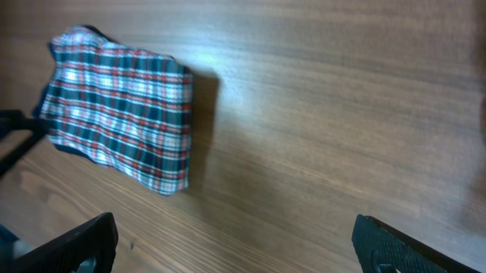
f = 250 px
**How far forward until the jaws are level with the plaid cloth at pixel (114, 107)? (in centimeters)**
33.9 cm

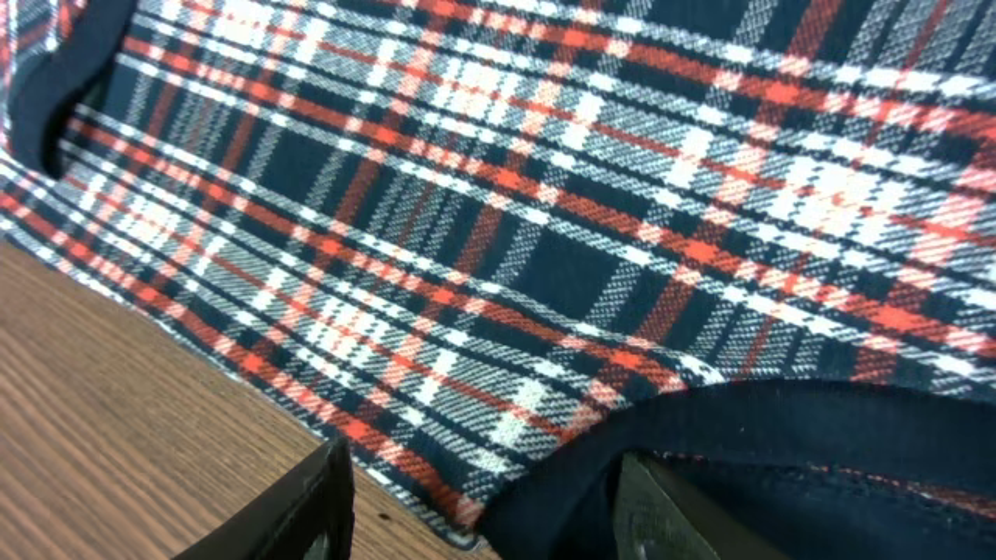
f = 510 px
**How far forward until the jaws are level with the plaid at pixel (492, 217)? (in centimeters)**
5.5 cm

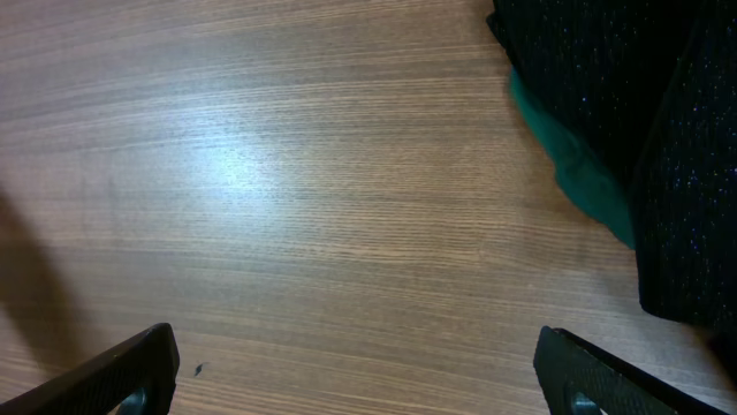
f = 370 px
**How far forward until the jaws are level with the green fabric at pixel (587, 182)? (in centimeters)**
17.6 cm

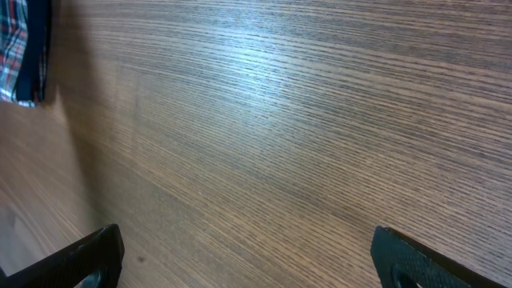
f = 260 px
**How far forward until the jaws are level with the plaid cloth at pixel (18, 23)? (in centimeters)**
29.7 cm

